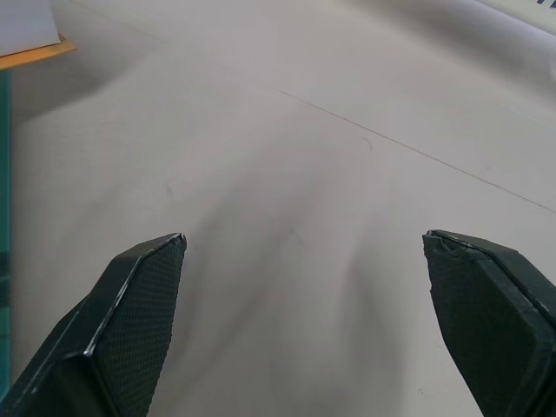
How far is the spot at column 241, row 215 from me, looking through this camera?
15.1 centimetres.
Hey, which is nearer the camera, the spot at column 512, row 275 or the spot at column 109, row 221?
The spot at column 512, row 275.
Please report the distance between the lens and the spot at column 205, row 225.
14.3 centimetres.
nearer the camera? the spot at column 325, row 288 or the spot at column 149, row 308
The spot at column 149, row 308.
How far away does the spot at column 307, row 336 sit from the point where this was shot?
12.5 centimetres.
